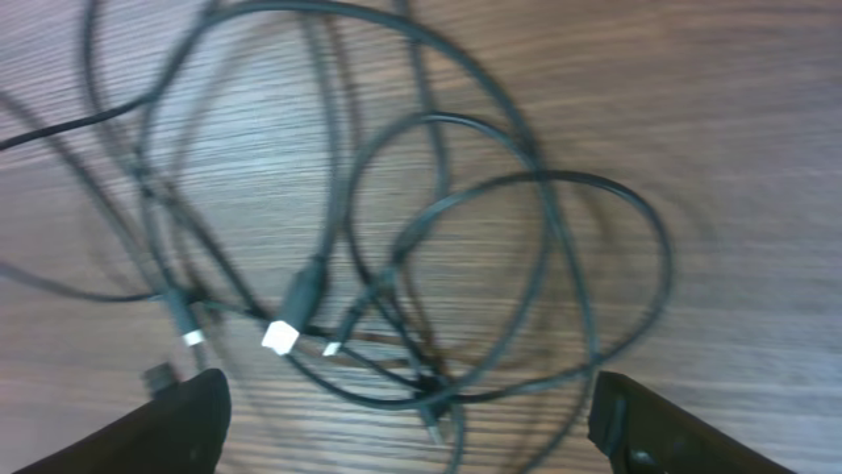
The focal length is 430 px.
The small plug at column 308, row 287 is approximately 1.6 centimetres in width.
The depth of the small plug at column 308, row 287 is 19.1 centimetres.
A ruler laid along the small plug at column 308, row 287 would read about 4.8 centimetres.
